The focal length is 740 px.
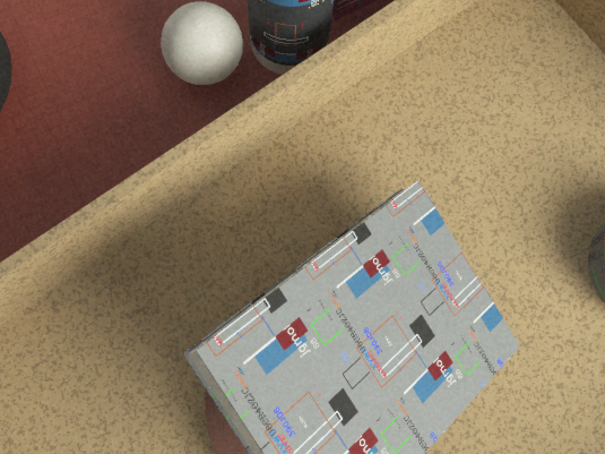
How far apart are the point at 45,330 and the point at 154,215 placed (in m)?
0.10

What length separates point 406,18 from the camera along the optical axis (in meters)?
0.49

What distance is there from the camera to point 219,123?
0.45 metres

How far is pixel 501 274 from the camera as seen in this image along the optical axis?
50.3 centimetres

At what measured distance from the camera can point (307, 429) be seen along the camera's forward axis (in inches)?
15.08

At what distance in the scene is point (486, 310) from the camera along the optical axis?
467 millimetres

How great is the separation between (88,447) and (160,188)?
0.17 meters

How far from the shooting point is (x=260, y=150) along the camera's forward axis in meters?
0.52

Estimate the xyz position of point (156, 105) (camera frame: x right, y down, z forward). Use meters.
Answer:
(-0.105, -0.087, 0.530)

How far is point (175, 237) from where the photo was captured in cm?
50.3

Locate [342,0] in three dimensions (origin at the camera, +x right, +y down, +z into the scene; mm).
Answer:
(28, -163, 528)

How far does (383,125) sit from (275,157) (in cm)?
8.2

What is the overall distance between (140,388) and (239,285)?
9.2 centimetres

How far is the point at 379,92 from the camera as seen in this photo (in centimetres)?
53.5

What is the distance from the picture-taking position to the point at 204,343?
37.7cm

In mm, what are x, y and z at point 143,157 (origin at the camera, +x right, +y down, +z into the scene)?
(-113, -49, 520)
